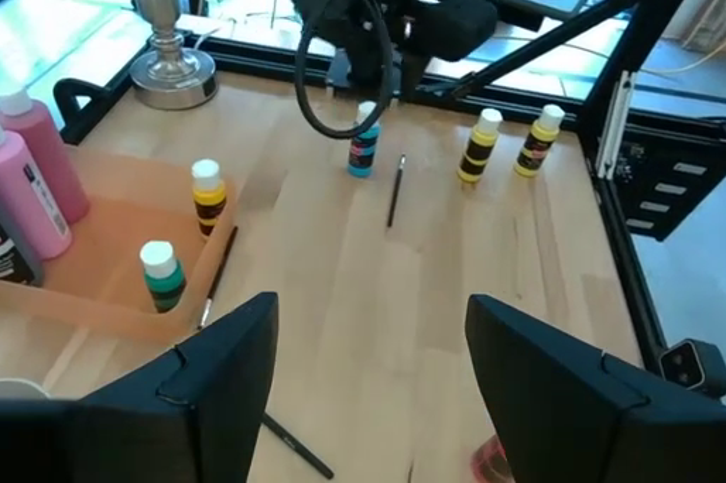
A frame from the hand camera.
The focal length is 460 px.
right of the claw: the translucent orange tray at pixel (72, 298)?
No.

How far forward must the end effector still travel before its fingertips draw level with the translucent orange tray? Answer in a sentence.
The fingertips would draw level with the translucent orange tray after a forward move of 25.1 cm.

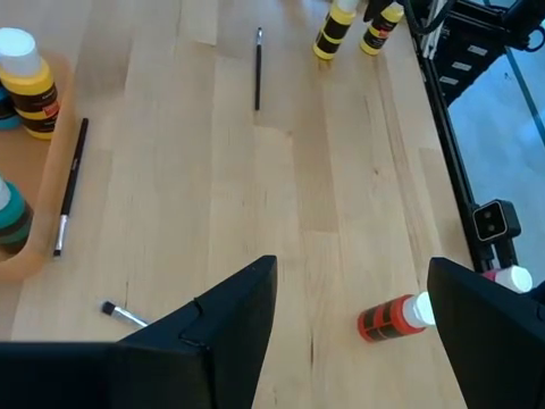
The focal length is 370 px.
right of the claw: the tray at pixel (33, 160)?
No.

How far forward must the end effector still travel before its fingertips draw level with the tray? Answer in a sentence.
The fingertips would draw level with the tray after a forward move of 22.4 cm.

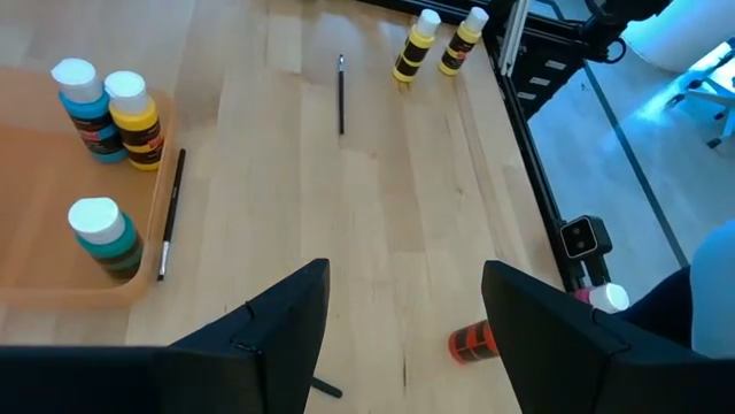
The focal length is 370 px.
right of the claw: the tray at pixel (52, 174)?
No.

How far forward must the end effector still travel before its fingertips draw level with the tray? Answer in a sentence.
The fingertips would draw level with the tray after a forward move of 22.8 cm.

